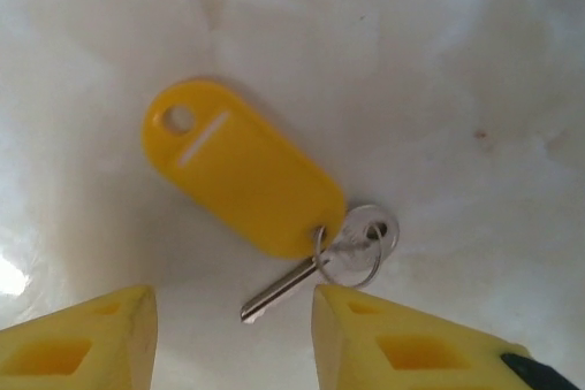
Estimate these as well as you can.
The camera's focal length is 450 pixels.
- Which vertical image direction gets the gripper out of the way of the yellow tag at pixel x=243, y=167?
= down
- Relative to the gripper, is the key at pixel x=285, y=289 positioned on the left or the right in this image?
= right
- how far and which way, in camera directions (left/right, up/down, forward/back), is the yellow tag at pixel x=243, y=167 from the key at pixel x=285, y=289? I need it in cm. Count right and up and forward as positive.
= (-1.0, 3.0, -1.4)
